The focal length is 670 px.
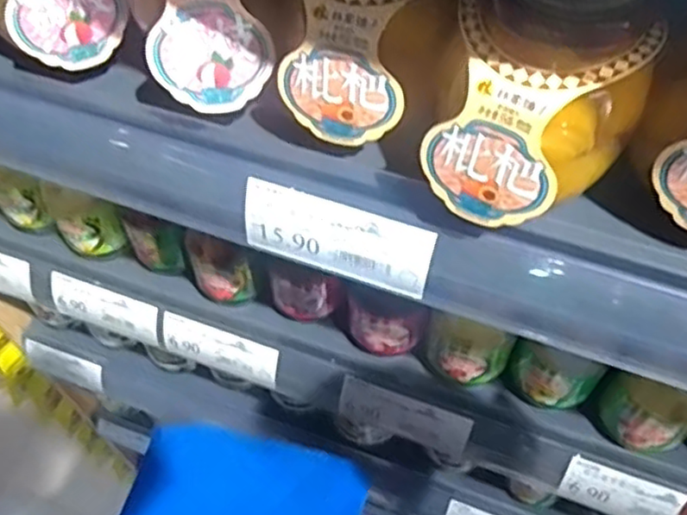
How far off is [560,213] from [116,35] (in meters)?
0.238

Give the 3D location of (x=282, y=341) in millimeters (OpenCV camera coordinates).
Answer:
(-47, 66, 515)

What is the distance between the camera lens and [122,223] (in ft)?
1.698

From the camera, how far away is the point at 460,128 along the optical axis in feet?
0.875

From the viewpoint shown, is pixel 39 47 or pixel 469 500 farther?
pixel 469 500

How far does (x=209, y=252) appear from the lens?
478 millimetres

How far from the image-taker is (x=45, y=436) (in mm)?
1503

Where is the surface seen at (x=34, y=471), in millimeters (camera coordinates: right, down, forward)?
(-706, 493, 1498)

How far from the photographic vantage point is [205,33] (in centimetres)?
30.8

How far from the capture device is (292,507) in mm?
374

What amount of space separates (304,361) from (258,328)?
0.151ft

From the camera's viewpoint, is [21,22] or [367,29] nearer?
[367,29]

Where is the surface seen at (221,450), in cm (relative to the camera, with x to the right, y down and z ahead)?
(-7.0, 11.2, 37.8)

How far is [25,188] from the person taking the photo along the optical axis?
520 mm

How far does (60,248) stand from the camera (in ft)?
1.860

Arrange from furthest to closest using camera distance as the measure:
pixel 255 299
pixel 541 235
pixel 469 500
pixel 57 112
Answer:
pixel 469 500 > pixel 255 299 > pixel 57 112 > pixel 541 235

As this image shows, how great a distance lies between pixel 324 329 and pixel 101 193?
20.2 centimetres

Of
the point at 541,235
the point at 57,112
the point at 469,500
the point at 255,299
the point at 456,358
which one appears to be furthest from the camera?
the point at 469,500

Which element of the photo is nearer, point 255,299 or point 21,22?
point 21,22

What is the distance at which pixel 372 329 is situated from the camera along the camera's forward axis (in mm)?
469

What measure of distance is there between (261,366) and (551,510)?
310 millimetres

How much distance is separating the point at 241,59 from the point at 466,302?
0.157 metres

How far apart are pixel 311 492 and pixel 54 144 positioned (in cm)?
24.3
